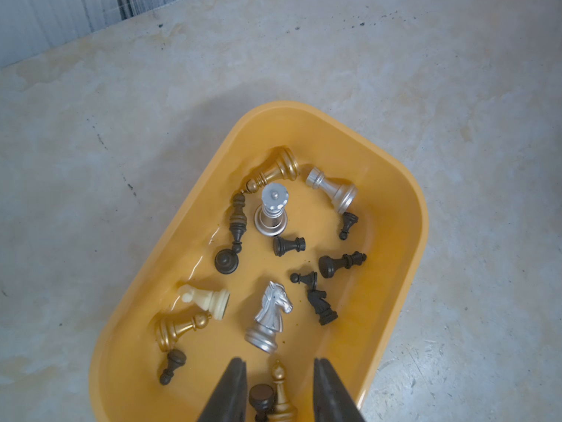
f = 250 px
The black pawn at pixel [261, 399] is located 12.8 centimeters from the end effector's fingertips.
